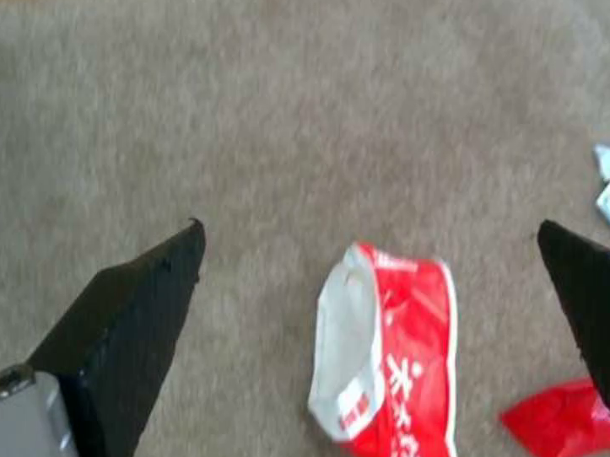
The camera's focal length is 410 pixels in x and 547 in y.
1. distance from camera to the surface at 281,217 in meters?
0.359 meters
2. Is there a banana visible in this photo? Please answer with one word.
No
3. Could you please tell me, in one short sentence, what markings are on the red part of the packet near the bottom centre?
It has white, character-like markings running down it.
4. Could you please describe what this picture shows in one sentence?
Two dark gripper fingers reach in over a greyish-brown, carpet-like surface, where a red and white packet lies near another red item at the lower right and a pale piece at the right edge.
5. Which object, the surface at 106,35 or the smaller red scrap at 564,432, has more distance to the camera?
the surface at 106,35
